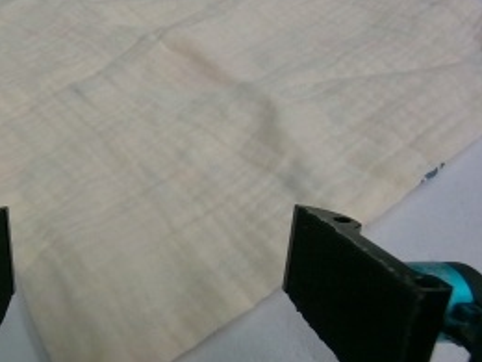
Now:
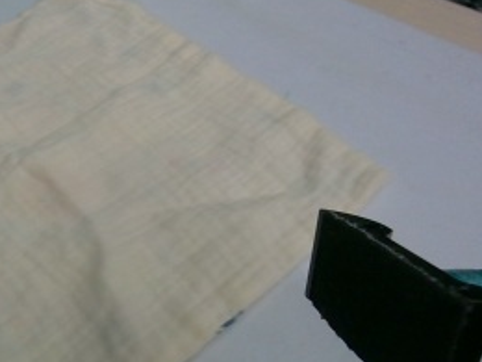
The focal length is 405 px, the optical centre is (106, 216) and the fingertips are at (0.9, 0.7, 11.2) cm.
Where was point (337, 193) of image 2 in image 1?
out of view
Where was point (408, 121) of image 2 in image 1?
out of view
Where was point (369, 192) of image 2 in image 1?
out of view
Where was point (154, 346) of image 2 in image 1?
[353, 191]
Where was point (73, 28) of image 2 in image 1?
out of view
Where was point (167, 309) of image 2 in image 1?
[354, 163]
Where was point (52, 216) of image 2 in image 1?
[201, 86]
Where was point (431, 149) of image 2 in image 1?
out of view
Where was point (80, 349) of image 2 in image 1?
[263, 199]
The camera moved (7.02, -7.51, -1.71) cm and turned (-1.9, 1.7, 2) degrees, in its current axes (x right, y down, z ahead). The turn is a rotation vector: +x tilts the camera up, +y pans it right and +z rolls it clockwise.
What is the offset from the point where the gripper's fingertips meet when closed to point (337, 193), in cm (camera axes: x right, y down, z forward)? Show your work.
Match in image 1: out of view, so can't triangulate
Depth: about 21.1 cm
Right of the camera = (x - centre x) * depth / focal length = (337 - 106) * 21.1 / 405 = 12.0 cm
Down from the camera = (y - centre y) * depth / focal length = (193 - 216) * 21.1 / 405 = -1.2 cm
Offset = (right, down, depth) - fingertips = (12.0, -1.2, 21.1) - (0.9, 0.7, 11.2) = (11.1, -1.9, 9.9) cm
Between the fingers? no
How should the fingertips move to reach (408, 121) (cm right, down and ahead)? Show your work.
Match in image 1: out of view, so can't triangulate
Depth: about 23.2 cm
Right of the camera: about 17.5 cm
Down from the camera: about -5.5 cm
Offset = (right, down, depth) - fingertips = (17.5, -5.5, 23.2) - (0.9, 0.7, 11.2) = (16.6, -6.2, 12.0) cm
Between the fingers? no
